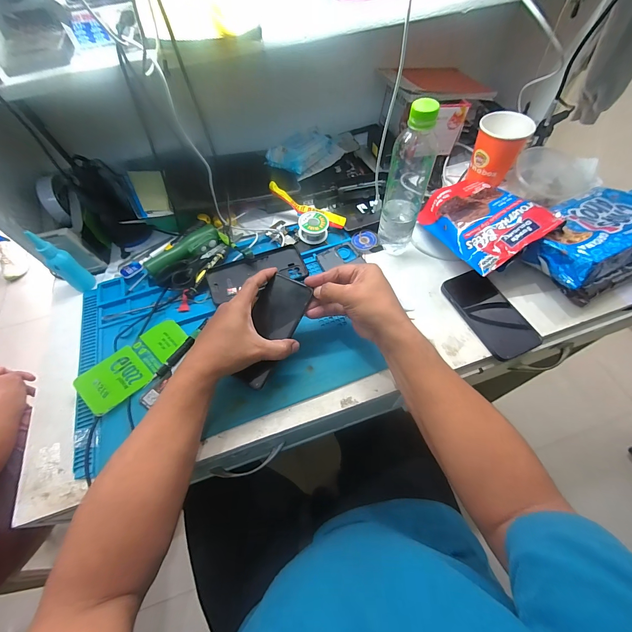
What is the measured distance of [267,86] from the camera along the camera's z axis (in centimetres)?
63.5

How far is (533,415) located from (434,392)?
1.077 m

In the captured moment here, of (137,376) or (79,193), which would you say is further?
(79,193)

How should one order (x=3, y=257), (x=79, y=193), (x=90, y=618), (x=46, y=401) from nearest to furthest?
(x=90, y=618)
(x=46, y=401)
(x=79, y=193)
(x=3, y=257)

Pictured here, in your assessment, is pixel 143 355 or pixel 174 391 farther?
pixel 143 355

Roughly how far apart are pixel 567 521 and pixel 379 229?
0.434m

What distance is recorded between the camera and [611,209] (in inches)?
18.83

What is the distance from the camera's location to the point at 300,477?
93.1cm

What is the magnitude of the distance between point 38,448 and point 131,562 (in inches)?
9.17

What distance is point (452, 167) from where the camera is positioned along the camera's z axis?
64.6 centimetres

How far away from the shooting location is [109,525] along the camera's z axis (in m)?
0.280

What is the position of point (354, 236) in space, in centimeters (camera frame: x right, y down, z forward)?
(7.2, -14.8, 54.9)

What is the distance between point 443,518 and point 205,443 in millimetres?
370

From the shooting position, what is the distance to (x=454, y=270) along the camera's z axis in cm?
50.6

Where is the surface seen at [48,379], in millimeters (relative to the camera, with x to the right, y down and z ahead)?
(-396, 94, 440)

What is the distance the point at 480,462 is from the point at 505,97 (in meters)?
0.852

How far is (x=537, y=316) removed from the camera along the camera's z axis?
1.502ft

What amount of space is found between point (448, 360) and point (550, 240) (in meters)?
0.231

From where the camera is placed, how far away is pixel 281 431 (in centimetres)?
38.9

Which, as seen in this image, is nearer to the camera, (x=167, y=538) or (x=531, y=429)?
(x=167, y=538)

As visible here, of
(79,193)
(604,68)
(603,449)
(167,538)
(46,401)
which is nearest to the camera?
(167,538)

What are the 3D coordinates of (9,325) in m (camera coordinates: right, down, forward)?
(-1.519, 0.045, 1.471)

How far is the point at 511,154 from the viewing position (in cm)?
52.4
